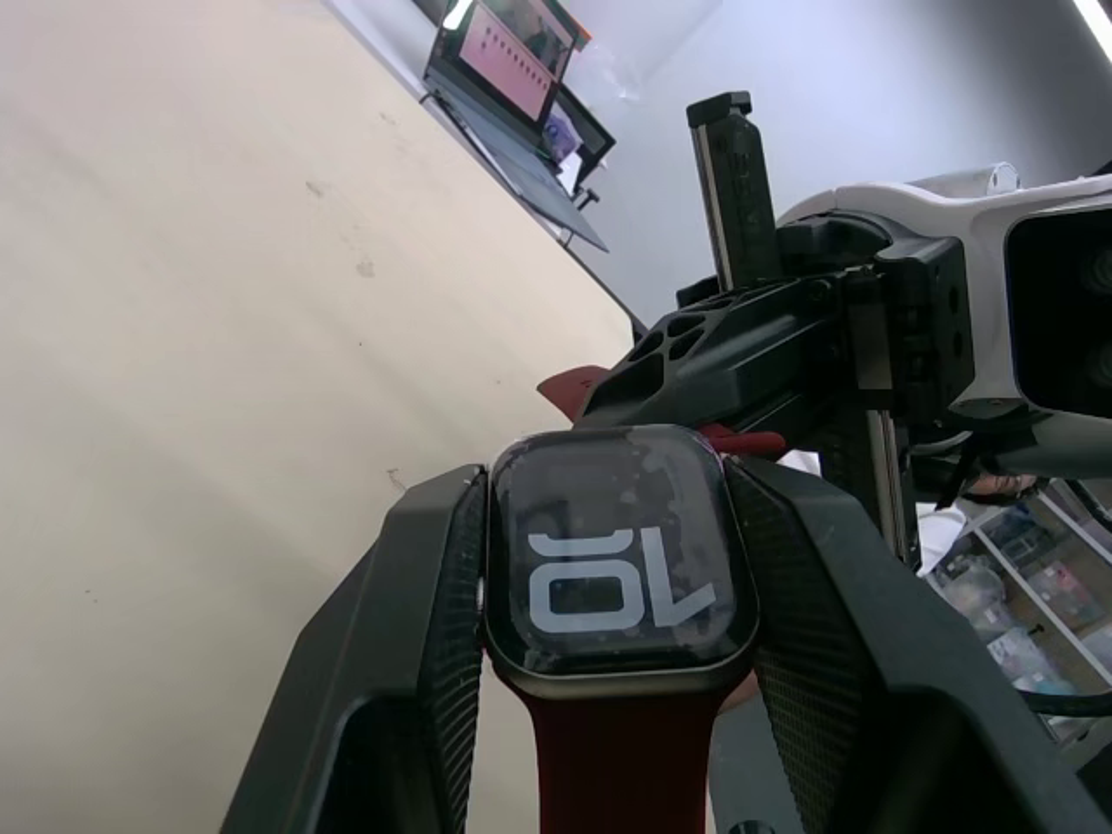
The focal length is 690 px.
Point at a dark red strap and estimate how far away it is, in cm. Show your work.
Location: (622, 760)
Endpoints: (538, 765), (705, 762)
Size in pixels = sqrt((705 - 538)^2 + (765 - 762)^2) = 167 px
Actual size: about 2.0 cm
Depth = focal length * actual size / size in pixels = 690 * 2.0 / 167 = 8.3 cm
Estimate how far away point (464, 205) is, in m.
0.515
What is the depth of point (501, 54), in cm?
102.0
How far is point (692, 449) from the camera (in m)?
0.097
